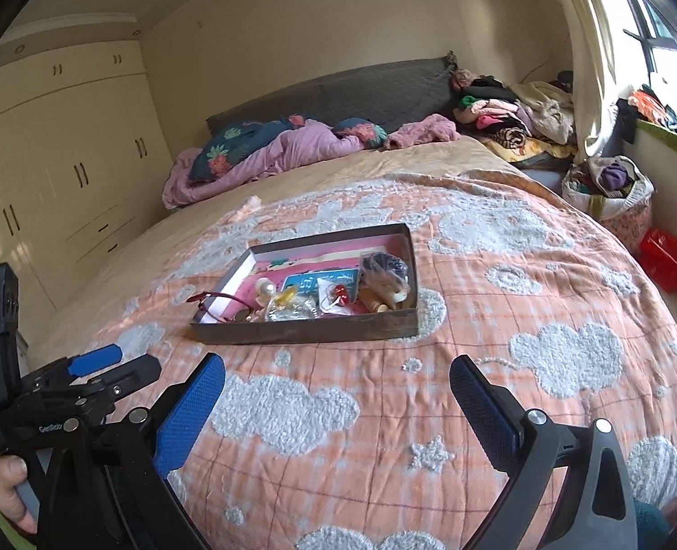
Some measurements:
[request] Depth comparison between the dark red strap watch at (223, 305) and the shallow dark box at (302, 333): which is farther?
[reply] the dark red strap watch
[request] Say the depth of the blue card at (320, 279). In millimetres, please.
[reply] about 385 mm
[request] What depth does the camera see the spot at (183, 100) at, in millimetres?
[reply] about 2114 mm
[request] Can you estimate how far the shallow dark box at (302, 333) is from the dark red strap watch at (223, 305), in millimetres?
[reply] about 184 mm
[request] Looking at this photo, what's the depth of the spot at (431, 461), in millimetres?
[reply] about 173 mm
